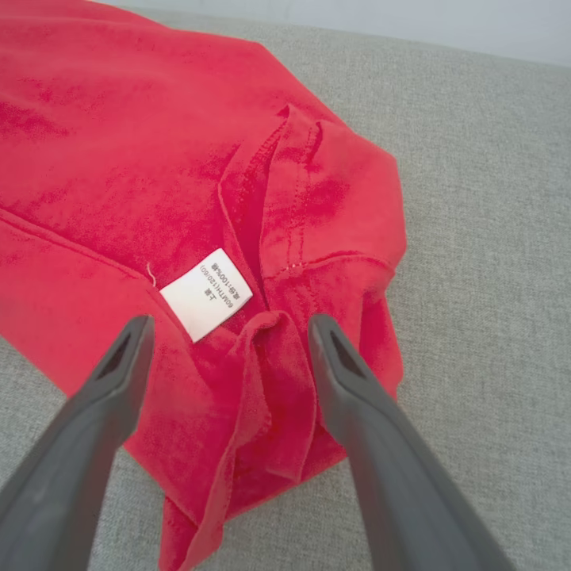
**Question:** Checking: how far is the red cloth at (63, 143) from my camera right now? Answer in a sentence.
**Answer:** The distance between the lens and the red cloth at (63, 143) is 7.5 inches.

**Question:** To grasp the white care label at (207, 294), what opening width is needed? Answer in a sentence.
**Answer:** To fit around the white care label at (207, 294), the fingers should spread 1.2 inches.

**Question:** distance from the red cloth at (63, 143) to the white care label at (207, 294)? Answer in a sentence.
**Answer:** The direct distance between the red cloth at (63, 143) and the white care label at (207, 294) works out to 4.4 inches.

